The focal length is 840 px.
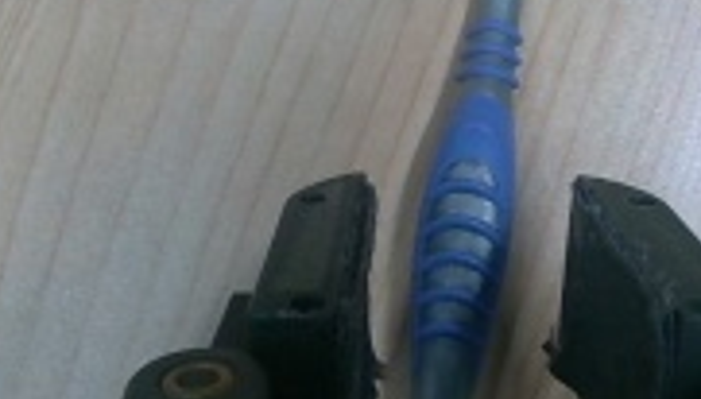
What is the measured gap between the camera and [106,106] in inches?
5.18

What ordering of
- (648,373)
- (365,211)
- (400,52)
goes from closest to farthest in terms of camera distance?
(648,373), (365,211), (400,52)

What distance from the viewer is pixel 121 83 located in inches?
5.19

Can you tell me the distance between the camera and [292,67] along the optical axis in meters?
0.129

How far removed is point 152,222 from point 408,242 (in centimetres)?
3.9

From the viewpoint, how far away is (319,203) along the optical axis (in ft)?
0.313

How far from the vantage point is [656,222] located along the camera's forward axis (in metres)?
0.086

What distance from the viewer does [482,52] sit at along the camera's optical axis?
11.9 centimetres

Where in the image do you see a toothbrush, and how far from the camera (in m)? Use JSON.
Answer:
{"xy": [482, 145], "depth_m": 0.114}

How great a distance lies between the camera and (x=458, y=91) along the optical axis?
12.2 centimetres

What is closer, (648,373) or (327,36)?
(648,373)

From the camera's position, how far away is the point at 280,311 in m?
0.075

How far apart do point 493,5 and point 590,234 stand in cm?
4.6

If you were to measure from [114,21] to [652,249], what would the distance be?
9.0cm

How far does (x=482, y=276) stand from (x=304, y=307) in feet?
0.134

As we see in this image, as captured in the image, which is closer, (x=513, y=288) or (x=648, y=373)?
(x=648, y=373)

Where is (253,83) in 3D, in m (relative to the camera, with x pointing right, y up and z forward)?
(-0.014, 0.018, 0.129)

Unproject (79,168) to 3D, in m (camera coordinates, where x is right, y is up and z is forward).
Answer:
(-0.041, 0.005, 0.131)
